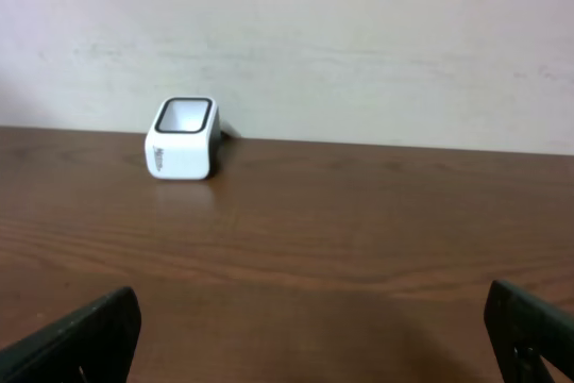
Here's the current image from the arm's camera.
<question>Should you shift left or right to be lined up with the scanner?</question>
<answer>left</answer>
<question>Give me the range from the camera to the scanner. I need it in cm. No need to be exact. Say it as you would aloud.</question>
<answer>forty-five centimetres</answer>
